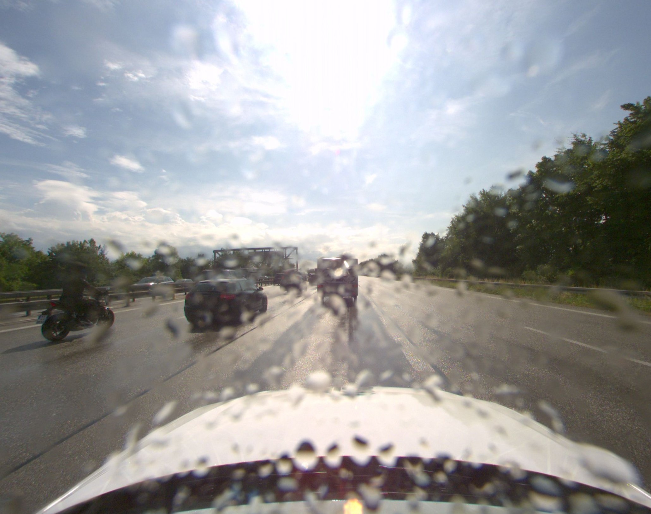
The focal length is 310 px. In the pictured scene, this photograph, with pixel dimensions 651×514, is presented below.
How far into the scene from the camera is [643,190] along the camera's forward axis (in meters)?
12.7

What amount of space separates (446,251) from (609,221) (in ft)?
96.1

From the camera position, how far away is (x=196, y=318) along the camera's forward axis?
886cm

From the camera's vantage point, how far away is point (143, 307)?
15.5 m

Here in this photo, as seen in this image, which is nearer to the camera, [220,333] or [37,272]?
[220,333]

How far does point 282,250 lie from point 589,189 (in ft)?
212

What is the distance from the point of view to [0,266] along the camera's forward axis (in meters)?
36.2

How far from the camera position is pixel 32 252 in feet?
163

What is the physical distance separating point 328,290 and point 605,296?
464 inches

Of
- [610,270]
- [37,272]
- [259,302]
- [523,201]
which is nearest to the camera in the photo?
[259,302]

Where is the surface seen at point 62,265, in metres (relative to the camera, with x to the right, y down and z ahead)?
(-33.07, 1.21, 40.79)

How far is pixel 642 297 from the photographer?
34.0 ft

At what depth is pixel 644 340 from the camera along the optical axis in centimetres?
593

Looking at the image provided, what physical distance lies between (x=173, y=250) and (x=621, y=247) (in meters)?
71.9

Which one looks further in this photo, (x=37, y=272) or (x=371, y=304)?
(x=37, y=272)

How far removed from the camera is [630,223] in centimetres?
1401

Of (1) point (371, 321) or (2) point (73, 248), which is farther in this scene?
(2) point (73, 248)

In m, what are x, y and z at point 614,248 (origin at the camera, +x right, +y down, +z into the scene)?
(15.89, -0.44, 15.87)

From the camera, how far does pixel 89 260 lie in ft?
139

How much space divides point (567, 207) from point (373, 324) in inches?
672

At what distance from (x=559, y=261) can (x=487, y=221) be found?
32.7 feet

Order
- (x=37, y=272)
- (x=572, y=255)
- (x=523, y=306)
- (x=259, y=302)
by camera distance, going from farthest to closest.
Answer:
(x=37, y=272), (x=572, y=255), (x=523, y=306), (x=259, y=302)

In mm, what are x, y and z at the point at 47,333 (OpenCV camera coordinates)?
(-6317, 1746, 7336)
